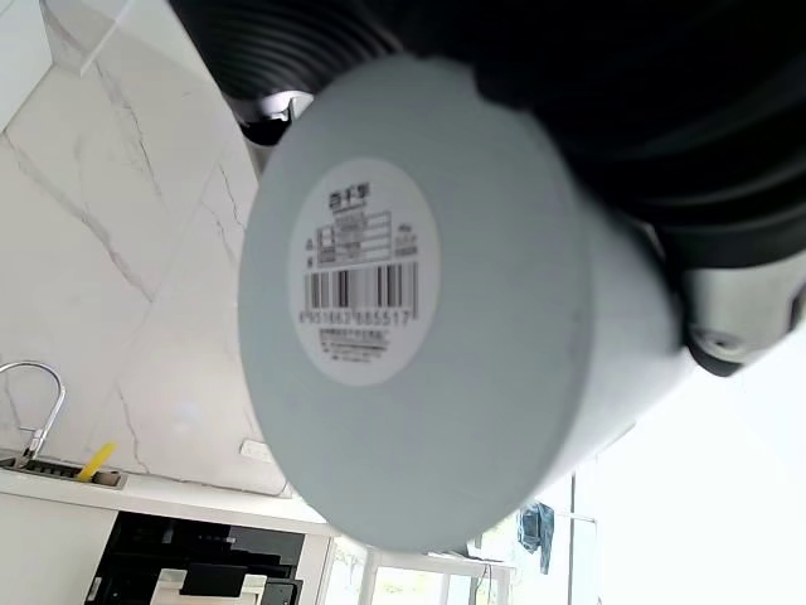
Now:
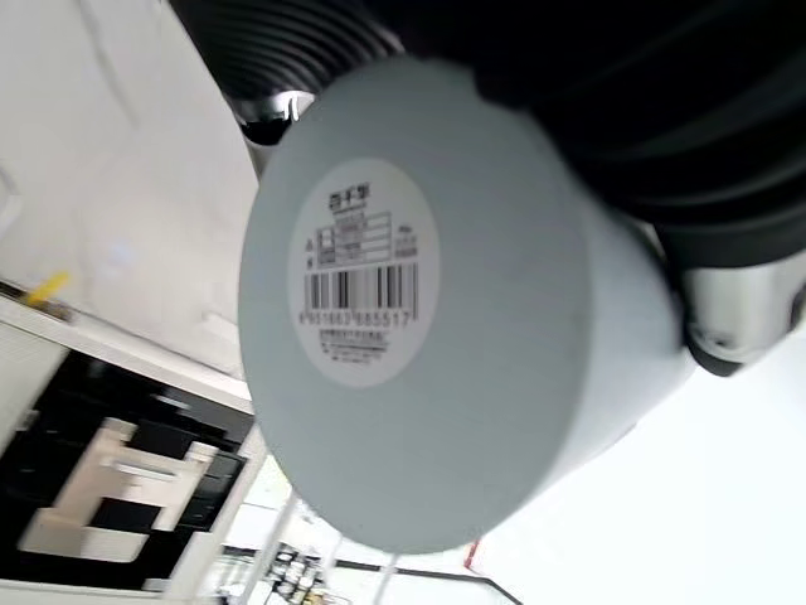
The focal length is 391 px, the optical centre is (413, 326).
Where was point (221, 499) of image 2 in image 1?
out of view
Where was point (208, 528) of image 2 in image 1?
out of view
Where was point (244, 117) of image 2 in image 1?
on the gripper
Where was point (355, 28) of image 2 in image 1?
on the gripper
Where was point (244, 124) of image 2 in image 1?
on the gripper
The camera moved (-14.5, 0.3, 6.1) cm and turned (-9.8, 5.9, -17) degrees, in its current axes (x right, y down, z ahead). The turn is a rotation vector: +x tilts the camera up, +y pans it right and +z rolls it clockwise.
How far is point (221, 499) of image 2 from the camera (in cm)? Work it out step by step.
Match in image 1: out of view, so can't triangulate
Depth by eye ≈ 118.1 cm
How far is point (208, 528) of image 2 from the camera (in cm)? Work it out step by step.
Match in image 1: out of view, so can't triangulate
Depth by eye ≈ 115.1 cm
